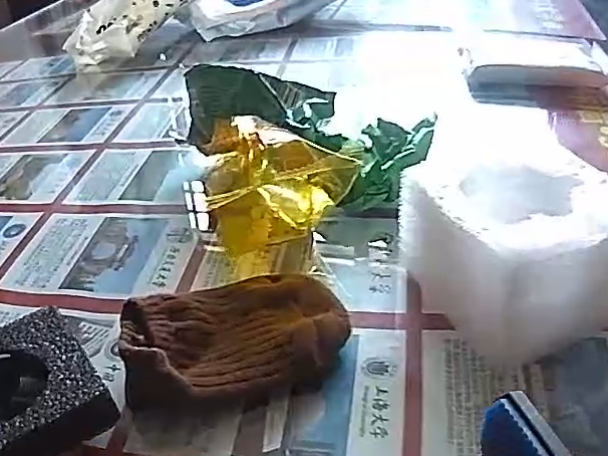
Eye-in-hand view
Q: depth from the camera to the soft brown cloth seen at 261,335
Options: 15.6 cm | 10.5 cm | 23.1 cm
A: 23.1 cm
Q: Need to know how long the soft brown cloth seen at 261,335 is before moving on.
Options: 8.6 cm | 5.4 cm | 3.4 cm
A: 8.6 cm
